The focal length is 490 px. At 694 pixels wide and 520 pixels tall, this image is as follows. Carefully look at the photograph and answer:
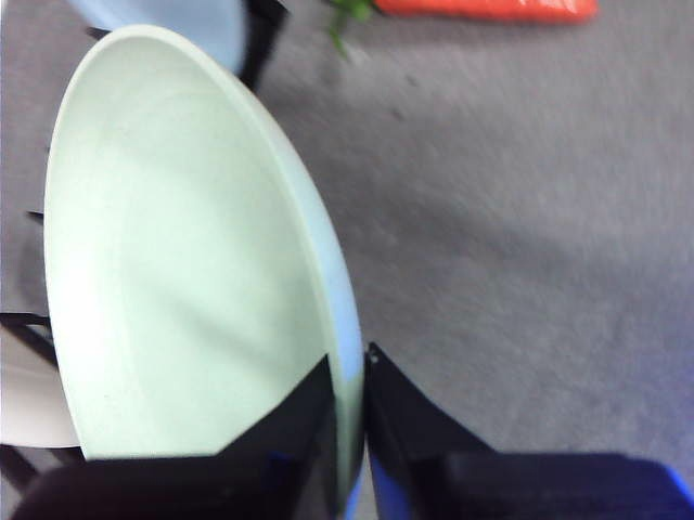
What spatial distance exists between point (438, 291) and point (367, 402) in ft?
0.700

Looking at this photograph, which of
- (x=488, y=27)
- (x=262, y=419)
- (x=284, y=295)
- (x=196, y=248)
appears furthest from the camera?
(x=488, y=27)

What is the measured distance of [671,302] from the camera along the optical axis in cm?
25.8

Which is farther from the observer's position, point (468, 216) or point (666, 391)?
point (468, 216)

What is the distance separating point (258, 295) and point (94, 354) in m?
0.100

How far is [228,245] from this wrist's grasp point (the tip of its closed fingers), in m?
0.067

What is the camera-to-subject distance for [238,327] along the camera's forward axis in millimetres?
176

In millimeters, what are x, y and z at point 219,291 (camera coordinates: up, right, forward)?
(-11, -49, 179)

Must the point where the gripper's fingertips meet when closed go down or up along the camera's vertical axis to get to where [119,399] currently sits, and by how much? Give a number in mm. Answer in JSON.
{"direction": "down", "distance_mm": 32}

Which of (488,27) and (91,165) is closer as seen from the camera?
(91,165)

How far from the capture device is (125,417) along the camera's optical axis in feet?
0.680

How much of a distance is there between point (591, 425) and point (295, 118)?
28.4 cm

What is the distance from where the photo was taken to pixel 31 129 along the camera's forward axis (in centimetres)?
52.4

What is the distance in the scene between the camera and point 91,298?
0.718 feet

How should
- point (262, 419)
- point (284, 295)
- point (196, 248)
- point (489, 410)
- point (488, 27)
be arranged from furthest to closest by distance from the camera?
point (488, 27), point (489, 410), point (196, 248), point (284, 295), point (262, 419)

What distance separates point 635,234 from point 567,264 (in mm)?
38

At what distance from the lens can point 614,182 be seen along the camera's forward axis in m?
0.274

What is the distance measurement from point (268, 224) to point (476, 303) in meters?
0.184

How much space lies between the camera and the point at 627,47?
0.913 ft

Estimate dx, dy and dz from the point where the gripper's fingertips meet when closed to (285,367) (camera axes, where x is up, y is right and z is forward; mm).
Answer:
(-8, -22, 28)

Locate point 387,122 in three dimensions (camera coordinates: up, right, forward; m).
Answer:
(0.095, 0.022, 0.340)

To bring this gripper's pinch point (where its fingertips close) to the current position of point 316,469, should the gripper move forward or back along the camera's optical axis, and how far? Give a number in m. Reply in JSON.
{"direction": "back", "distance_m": 0.050}

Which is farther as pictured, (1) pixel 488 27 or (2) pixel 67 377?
(1) pixel 488 27

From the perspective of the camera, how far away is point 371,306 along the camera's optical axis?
0.334 m

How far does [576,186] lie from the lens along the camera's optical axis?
0.928 feet

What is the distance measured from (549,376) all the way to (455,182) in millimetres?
129

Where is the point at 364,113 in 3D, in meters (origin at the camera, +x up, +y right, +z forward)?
(0.105, 0.007, 0.348)
